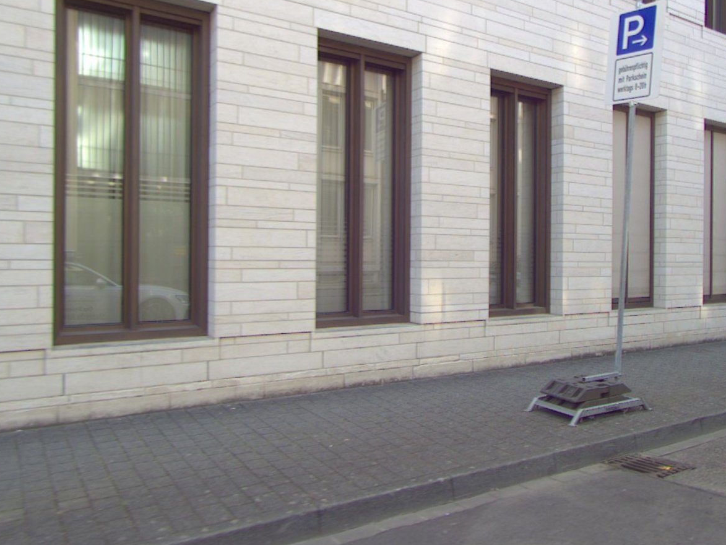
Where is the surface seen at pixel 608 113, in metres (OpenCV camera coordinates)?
(3.72, -2.32, 9.05)

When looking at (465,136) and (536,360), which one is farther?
(536,360)

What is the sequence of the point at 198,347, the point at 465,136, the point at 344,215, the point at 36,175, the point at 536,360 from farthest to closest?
the point at 536,360, the point at 465,136, the point at 344,215, the point at 198,347, the point at 36,175

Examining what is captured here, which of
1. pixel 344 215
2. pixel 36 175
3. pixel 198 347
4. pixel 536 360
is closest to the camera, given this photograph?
pixel 36 175

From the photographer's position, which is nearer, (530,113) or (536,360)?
(536,360)

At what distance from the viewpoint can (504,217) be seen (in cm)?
816

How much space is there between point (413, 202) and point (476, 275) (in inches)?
48.7

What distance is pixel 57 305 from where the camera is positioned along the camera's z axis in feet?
17.9

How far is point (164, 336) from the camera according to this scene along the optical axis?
5.55 m

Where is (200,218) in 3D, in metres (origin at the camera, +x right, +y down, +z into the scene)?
(-1.55, -0.50, 5.89)

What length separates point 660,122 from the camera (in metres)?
9.44

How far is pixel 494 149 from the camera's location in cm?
835

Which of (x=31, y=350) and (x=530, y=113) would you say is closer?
(x=31, y=350)

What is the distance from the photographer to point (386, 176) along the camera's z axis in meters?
7.53

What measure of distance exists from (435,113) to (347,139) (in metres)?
1.10

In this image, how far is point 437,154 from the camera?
23.3 feet

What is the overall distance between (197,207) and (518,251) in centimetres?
483

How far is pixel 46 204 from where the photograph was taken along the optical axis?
5.09 m

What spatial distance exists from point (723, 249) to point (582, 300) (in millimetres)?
4267

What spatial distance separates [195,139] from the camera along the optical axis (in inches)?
232

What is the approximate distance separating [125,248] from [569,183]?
19.0ft

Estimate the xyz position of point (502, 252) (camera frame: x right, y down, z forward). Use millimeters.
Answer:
(1901, -257, 8203)

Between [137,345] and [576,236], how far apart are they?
591 cm
